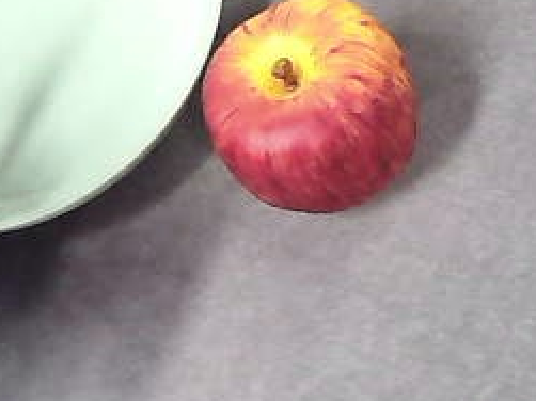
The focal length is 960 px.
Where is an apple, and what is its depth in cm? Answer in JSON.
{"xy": [312, 101], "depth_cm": 31.0}
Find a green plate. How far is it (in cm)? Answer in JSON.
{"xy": [26, 26], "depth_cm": 45.2}
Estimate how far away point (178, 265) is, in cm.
38.3
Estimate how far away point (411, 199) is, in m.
0.353
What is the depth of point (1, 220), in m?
0.387
